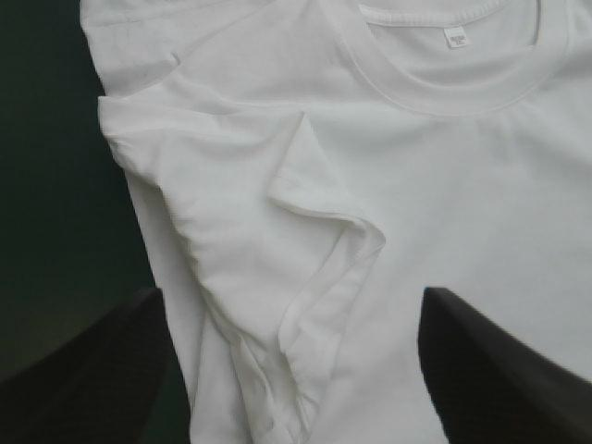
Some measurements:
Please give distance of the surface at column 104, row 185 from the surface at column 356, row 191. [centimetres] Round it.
17 cm

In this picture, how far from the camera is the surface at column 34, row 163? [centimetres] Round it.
30 cm

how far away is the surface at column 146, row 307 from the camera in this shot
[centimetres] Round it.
10 cm

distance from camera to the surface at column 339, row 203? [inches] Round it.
12 in

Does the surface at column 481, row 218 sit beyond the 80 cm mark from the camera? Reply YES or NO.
NO

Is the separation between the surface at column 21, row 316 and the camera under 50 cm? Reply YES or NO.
YES

